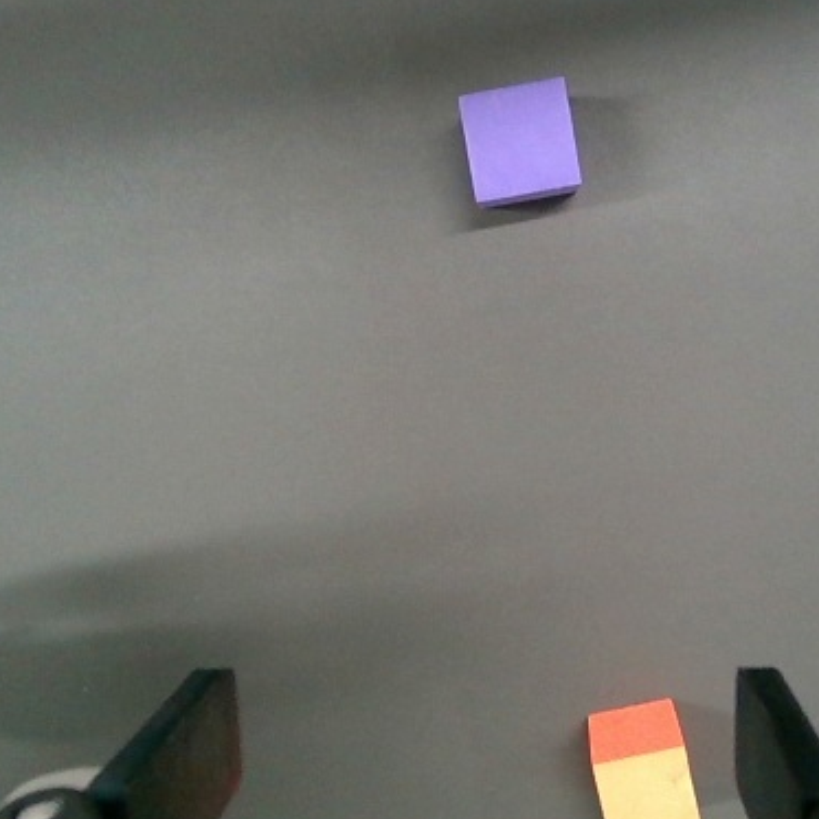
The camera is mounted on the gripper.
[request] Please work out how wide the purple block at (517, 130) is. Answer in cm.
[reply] Roughly 6 centimetres.
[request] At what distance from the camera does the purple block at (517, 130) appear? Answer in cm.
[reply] The depth is 47 centimetres.
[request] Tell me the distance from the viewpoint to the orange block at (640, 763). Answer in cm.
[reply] The camera is 54 centimetres from the orange block at (640, 763).
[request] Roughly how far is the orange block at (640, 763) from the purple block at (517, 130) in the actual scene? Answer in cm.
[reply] Roughly 39 centimetres in a straight line.
